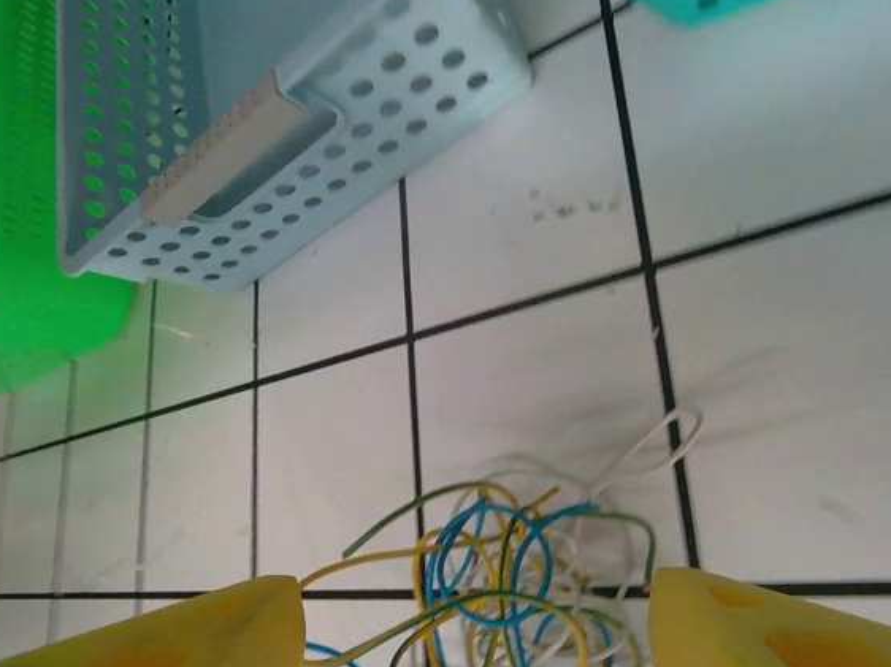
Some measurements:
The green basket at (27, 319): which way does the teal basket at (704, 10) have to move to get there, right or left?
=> left
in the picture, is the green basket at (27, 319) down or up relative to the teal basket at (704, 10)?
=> down
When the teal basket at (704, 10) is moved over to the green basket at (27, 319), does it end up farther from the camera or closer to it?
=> farther
